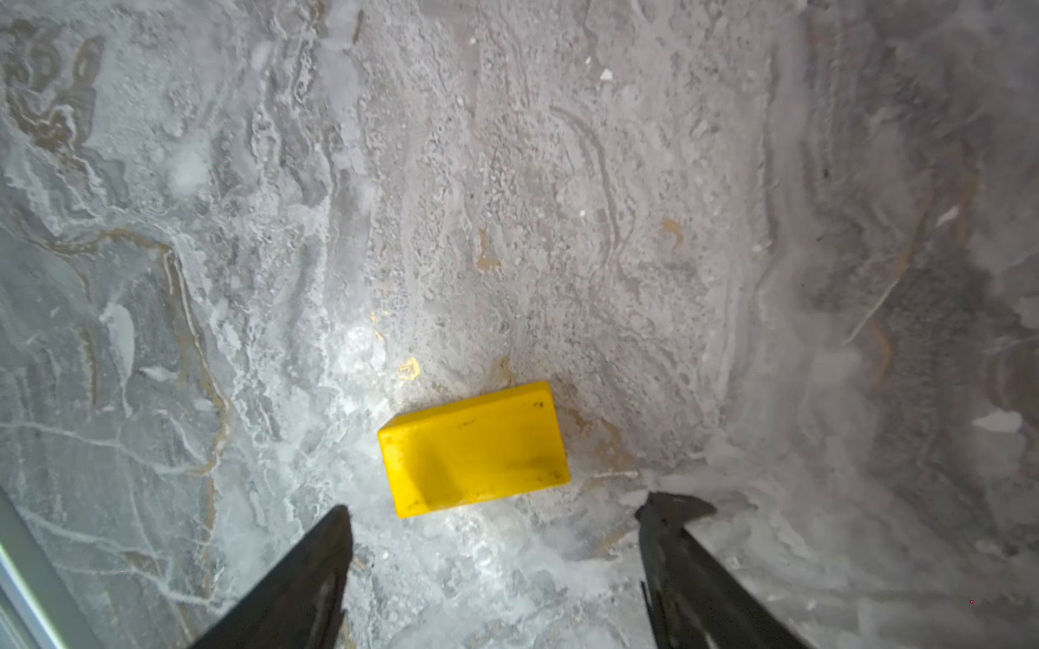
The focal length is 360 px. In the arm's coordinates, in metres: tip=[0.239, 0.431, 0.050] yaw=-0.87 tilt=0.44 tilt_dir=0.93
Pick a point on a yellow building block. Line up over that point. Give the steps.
Yellow building block: at (475, 446)
Spot straight below the gripper: (508, 487)
Error right in the picture: about -0.011 m
Error up in the picture: about 0.012 m
Picture right, in the arm's axes = (cos(yaw), sin(yaw)) = (cos(-0.87), sin(-0.87)) = (0.645, -0.764)
Picture up, in the arm's axes = (-sin(yaw), cos(yaw)) = (0.764, 0.645)
Move = error right * picture right + error up * picture up = -0.011 * (0.645, -0.764) + 0.012 * (0.764, 0.645) = (0.002, 0.016) m
Goal = tip + move = (0.239, 0.431) + (0.002, 0.016) = (0.241, 0.447) m
Length of the move = sqrt(0.002^2 + 0.016^2) = 0.016 m
Lined up before the move (within 0.02 m)? 0.016 < 0.02, so yes
